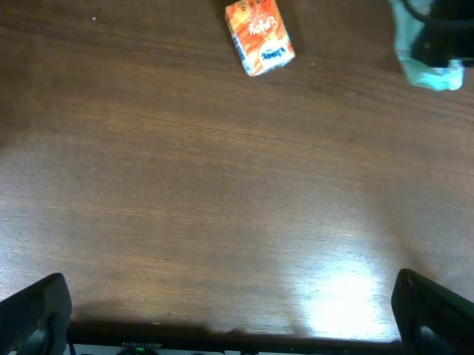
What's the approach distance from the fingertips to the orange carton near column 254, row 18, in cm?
30.5
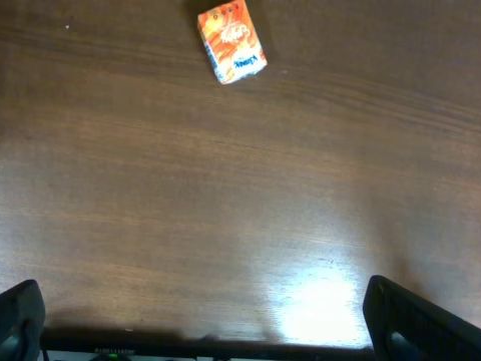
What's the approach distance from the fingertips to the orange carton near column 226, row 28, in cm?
30.5
